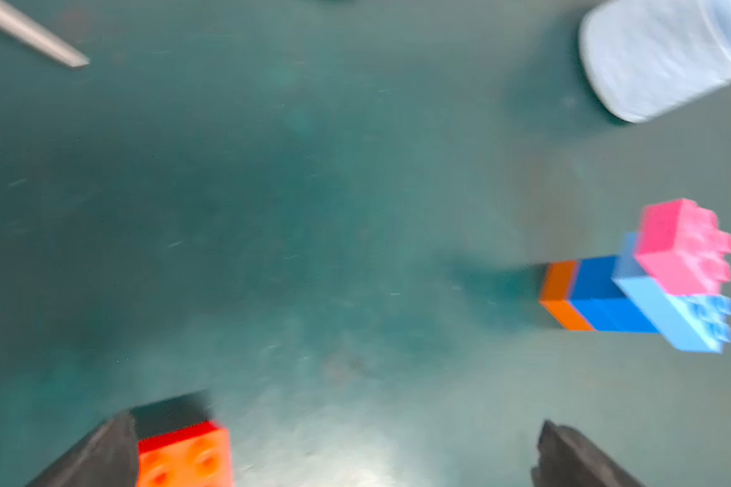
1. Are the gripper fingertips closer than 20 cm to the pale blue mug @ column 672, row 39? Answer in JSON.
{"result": false}
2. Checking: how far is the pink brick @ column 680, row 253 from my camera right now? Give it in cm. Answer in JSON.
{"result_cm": 19.3}
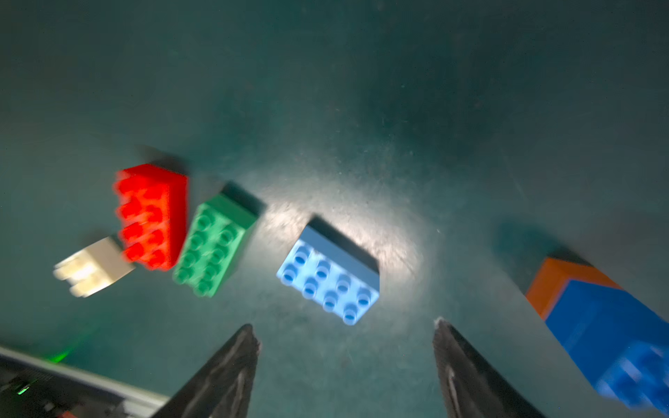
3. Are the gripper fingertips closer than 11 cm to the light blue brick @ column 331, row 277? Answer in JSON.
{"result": true}
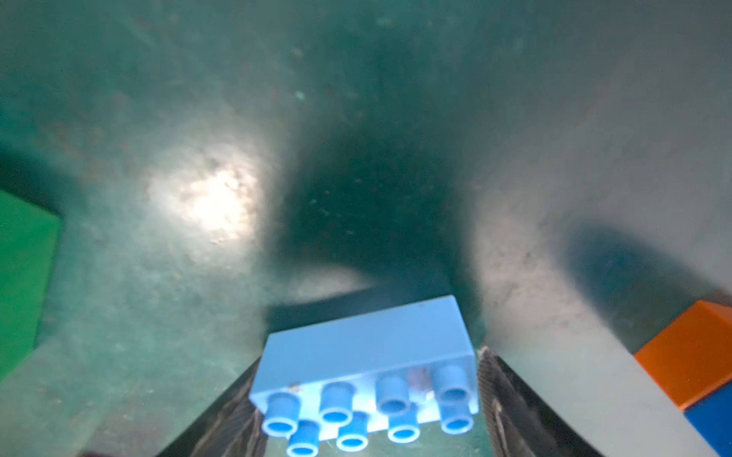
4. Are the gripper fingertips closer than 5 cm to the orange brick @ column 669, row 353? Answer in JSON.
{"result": false}
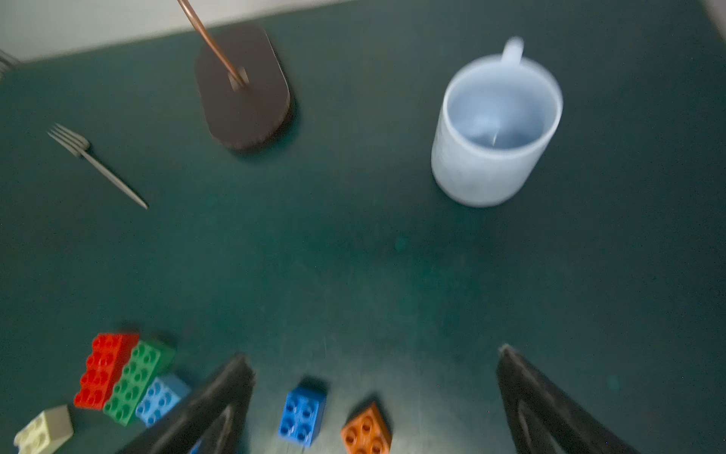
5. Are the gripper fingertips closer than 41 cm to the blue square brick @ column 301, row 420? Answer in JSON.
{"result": true}
